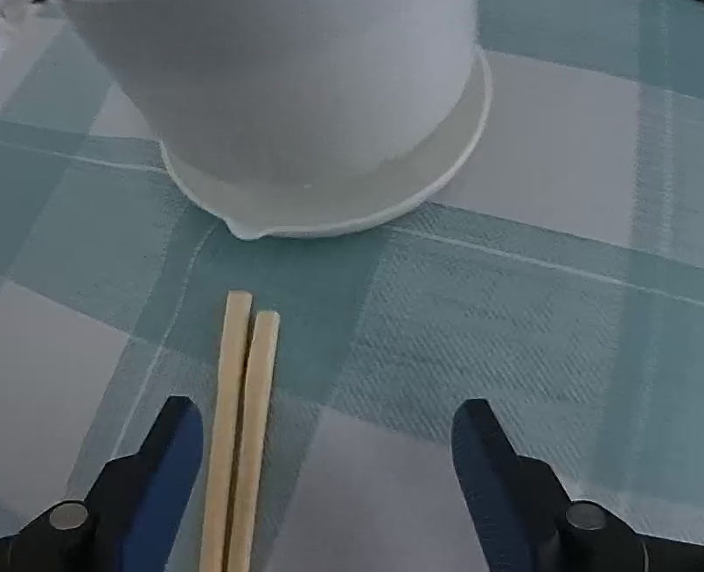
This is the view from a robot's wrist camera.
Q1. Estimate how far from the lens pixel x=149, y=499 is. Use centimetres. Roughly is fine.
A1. approx. 8 centimetres

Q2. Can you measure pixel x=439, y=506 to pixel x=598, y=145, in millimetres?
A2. approx. 125 millimetres

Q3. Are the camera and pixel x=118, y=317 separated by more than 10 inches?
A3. no

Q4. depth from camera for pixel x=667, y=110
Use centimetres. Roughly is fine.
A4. approx. 17 centimetres

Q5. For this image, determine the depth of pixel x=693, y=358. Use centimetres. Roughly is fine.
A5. approx. 13 centimetres

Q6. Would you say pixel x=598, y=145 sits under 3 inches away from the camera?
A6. no

